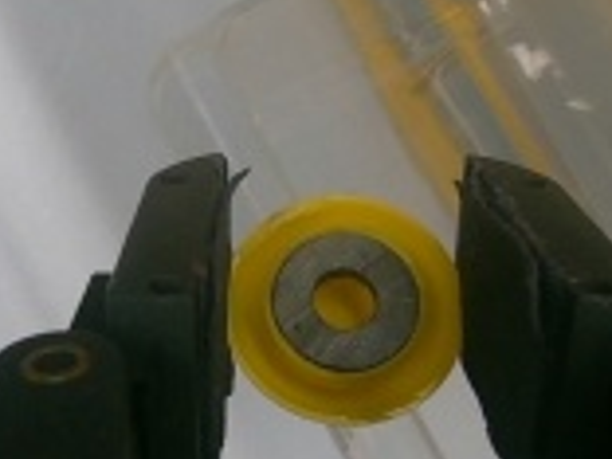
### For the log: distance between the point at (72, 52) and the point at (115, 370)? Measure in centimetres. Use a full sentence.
The distance separating the point at (72, 52) and the point at (115, 370) is roughly 36.6 centimetres.

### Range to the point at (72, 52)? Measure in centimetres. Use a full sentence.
In camera coordinates, the point at (72, 52) has a depth of 41.0 centimetres.

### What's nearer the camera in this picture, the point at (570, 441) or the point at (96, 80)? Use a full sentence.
Between the point at (96, 80) and the point at (570, 441), the nearer to the camera turns out to be the point at (570, 441).

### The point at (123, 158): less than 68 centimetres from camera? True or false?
True.

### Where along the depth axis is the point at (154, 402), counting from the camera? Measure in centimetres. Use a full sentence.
In camera coordinates, the point at (154, 402) has a depth of 7.7 centimetres.

